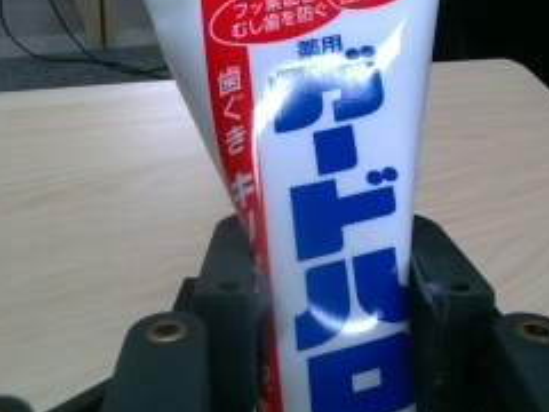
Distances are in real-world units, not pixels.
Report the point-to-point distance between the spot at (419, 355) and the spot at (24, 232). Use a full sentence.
The straight-line distance between the spot at (419, 355) and the spot at (24, 232) is 28.0 centimeters.

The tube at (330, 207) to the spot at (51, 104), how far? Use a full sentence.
The tube at (330, 207) and the spot at (51, 104) sit about 34.7 centimeters from each other.

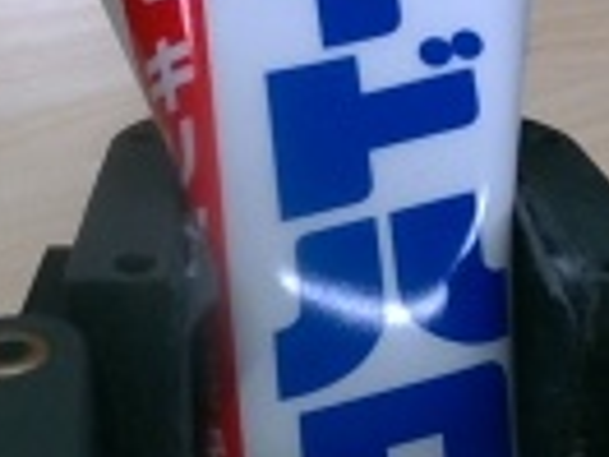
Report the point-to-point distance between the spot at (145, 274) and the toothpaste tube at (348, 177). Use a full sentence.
The straight-line distance between the spot at (145, 274) and the toothpaste tube at (348, 177) is 1.9 centimeters.

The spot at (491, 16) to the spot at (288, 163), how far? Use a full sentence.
The spot at (491, 16) and the spot at (288, 163) sit about 2.1 centimeters from each other.

